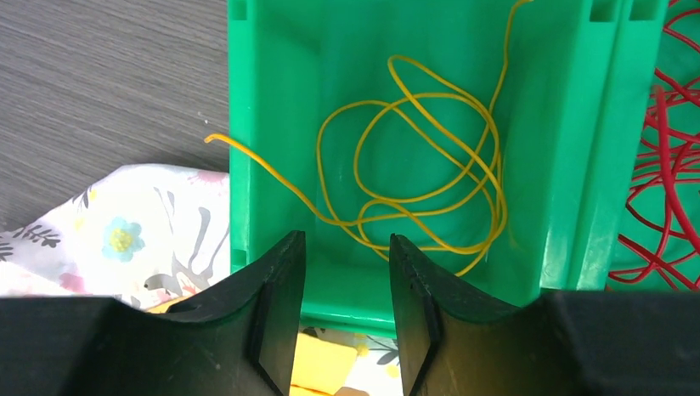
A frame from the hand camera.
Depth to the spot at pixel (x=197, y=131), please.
The estimated depth of the spot at pixel (x=197, y=131) from the camera is 22.1 centimetres.
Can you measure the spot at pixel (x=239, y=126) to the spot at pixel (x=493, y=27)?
Between the spot at pixel (x=239, y=126) and the spot at pixel (x=493, y=27), the distance is 12.9 centimetres.
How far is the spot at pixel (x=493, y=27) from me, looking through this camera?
The camera sees the spot at pixel (x=493, y=27) at a depth of 17.4 centimetres.
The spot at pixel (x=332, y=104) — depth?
In camera coordinates, the spot at pixel (x=332, y=104) has a depth of 19.9 centimetres.
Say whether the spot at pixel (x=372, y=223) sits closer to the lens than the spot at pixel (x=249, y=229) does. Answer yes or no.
no
